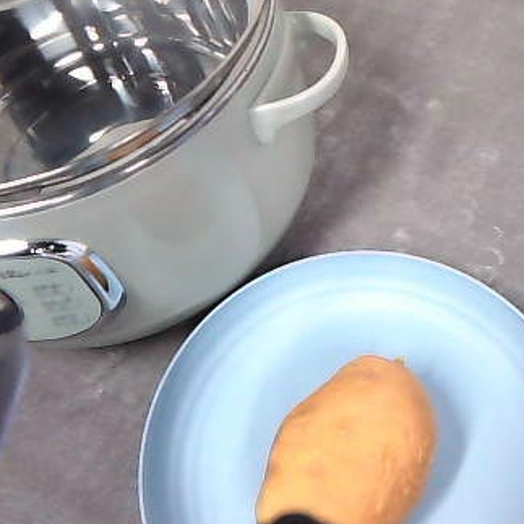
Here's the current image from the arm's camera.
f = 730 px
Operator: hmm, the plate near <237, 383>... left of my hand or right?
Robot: Left.
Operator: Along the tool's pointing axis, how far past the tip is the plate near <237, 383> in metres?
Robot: About 0.198 m.
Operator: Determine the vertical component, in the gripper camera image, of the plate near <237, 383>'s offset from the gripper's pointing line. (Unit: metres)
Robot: 0.159 m down.
